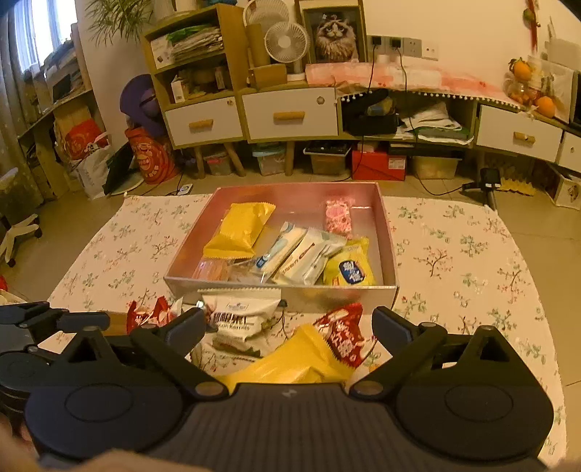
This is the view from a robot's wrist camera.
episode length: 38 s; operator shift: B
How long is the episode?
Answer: The episode is 38 seconds long.
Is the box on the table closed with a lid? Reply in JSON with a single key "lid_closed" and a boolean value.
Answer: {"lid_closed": false}
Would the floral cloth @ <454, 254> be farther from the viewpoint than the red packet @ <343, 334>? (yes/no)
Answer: yes
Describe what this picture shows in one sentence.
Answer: A table with a patterned cover holds an open pinkish box of packets, with more packets in front of it near black gripper parts, and a cluttered room with drawers, shelves and a fan behind.
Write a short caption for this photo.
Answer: A black gripper reaches over a patterned table with colourful packets in and around an open box.
